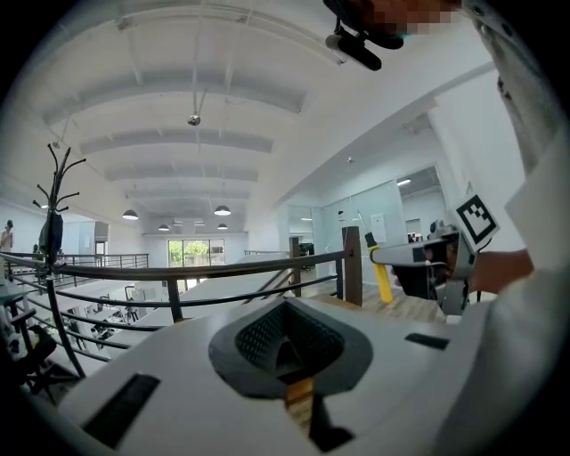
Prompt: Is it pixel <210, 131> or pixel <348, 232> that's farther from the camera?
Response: pixel <210, 131>

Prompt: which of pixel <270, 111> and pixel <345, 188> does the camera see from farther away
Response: pixel <345, 188>

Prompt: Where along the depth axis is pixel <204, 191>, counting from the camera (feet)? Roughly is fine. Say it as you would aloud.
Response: seventeen feet

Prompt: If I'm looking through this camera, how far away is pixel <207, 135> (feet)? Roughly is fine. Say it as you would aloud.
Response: nine feet

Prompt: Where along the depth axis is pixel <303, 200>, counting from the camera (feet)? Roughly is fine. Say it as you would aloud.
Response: fifteen feet

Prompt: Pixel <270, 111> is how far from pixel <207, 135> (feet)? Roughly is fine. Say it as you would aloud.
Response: six feet

